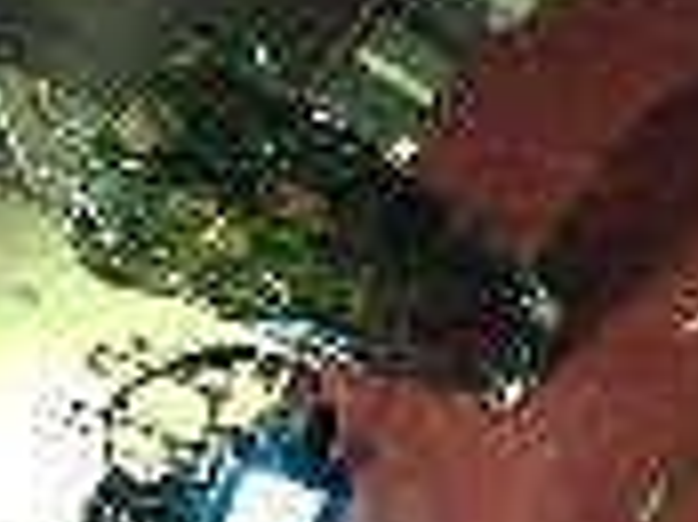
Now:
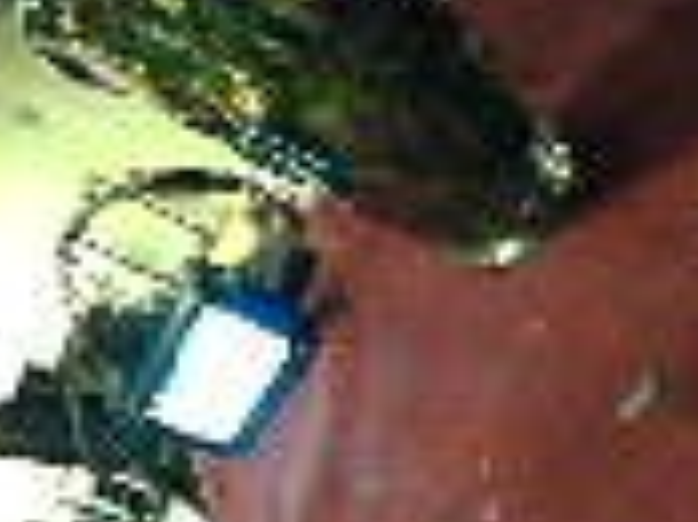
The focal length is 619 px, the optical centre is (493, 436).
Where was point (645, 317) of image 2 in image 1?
[646, 431]
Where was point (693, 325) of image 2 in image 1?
[695, 434]
